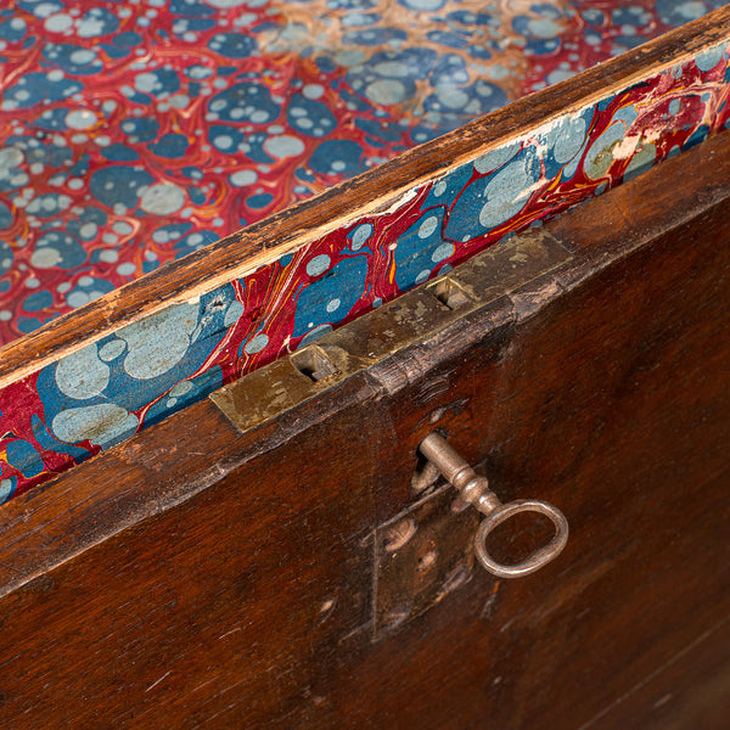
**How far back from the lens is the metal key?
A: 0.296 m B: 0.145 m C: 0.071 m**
A

